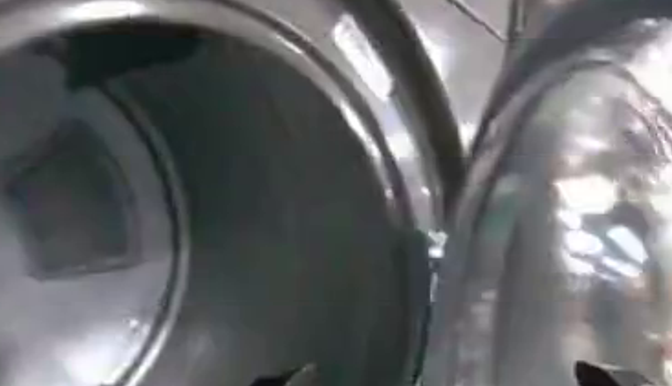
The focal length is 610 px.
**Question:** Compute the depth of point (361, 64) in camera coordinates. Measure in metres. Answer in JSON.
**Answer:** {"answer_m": 0.52}

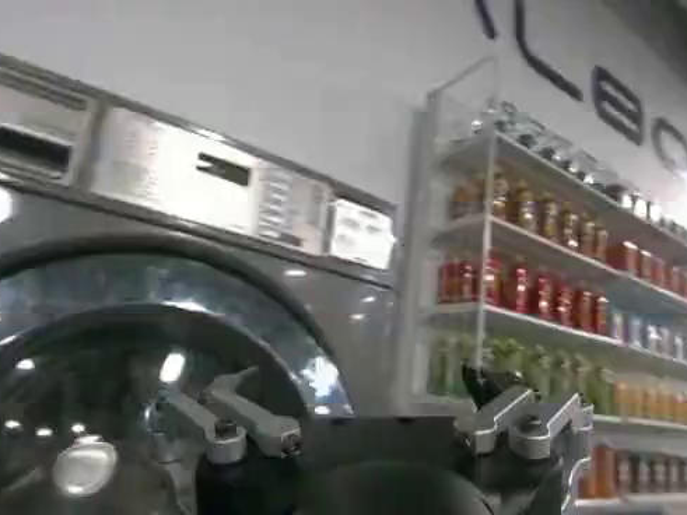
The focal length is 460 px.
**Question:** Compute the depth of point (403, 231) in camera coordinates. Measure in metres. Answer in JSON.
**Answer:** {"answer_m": 1.65}

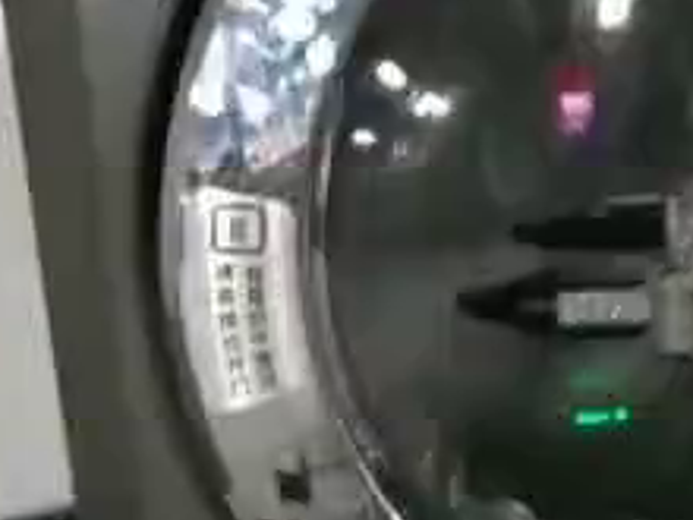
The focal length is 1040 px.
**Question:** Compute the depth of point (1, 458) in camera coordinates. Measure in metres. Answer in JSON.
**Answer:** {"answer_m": 1.28}

